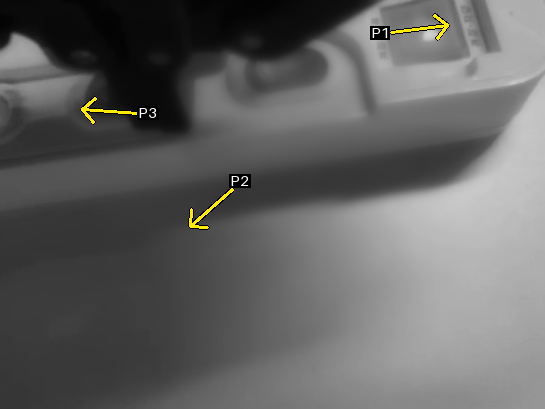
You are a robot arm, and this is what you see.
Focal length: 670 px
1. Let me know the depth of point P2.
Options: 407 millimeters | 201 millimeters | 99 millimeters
201 millimeters
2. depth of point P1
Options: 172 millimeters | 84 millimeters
172 millimeters
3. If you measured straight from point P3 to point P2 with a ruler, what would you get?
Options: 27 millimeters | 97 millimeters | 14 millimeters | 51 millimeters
51 millimeters
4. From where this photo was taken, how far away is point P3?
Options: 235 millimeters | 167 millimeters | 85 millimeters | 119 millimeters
167 millimeters
